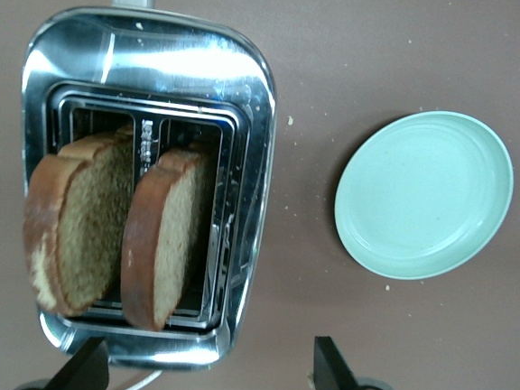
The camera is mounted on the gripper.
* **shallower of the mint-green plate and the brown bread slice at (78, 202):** the brown bread slice
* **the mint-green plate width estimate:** 19.9 centimetres
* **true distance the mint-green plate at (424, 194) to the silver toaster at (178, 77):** 33.5 centimetres
